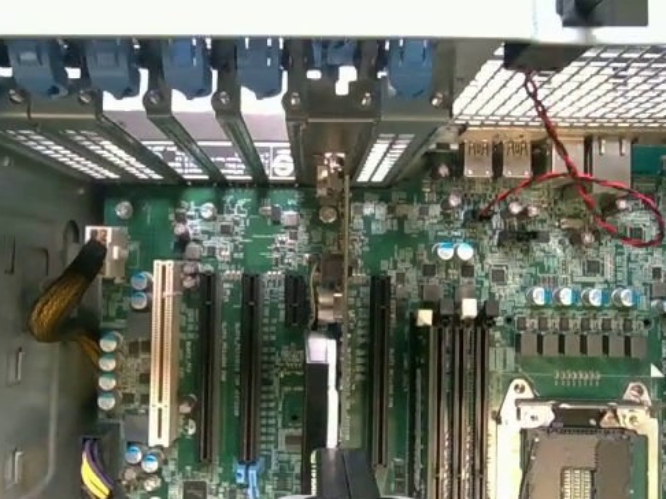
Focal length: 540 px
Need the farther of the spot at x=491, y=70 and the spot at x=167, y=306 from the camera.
The spot at x=167, y=306
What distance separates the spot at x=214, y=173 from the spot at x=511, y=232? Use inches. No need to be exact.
6 inches
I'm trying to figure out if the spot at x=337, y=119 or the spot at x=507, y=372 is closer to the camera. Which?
The spot at x=337, y=119
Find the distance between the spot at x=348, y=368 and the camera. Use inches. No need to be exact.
10 inches
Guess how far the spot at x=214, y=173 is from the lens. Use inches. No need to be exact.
10 inches
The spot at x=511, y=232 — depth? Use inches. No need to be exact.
10 inches
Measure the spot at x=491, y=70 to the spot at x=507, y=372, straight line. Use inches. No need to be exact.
6 inches
